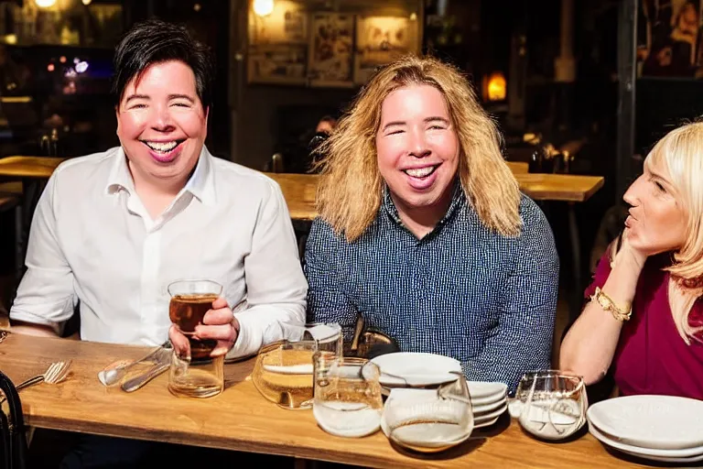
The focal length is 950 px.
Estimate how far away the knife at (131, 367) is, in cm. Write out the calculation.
Opposite edges: (99, 381), (172, 350)
Physical size across the line of sight ≈ 14.5 cm
Size in pixels = √((172 − 99)² + (381 − 350)²) = 79 px
Depth = focal length × physical size / size in pixels = 950 × 14.5 / 79 = 174.4 cm
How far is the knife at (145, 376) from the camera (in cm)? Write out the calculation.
Opposite edges: (122, 390), (170, 365)
Physical size across the line of sight ≈ 9.8 cm
Size in pixels = √((170 − 122)² + (390 − 365)²) = 54 px
Depth = focal length × physical size / size in pixels = 950 × 9.8 / 54 = 172.4 cm
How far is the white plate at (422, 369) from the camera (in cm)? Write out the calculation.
Opposite edges: (371, 362), (460, 362)
Physical size across the line of sight ≈ 15.8 cm
Size in pixels = 460 − 371 = 89 px
Depth = focal length × physical size / size in pixels = 950 × 15.8 / 89 = 168.7 cm
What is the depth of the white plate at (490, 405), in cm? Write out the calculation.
Opposite edges: (472, 409), (506, 401)
Physical size across the line of sight ≈ 5.5 cm
Size in pixels = √((506 − 472)² + (409 − 401)²) = 35 px
Depth = focal length × physical size / size in pixels = 950 × 5.5 / 35 = 149.3 cm
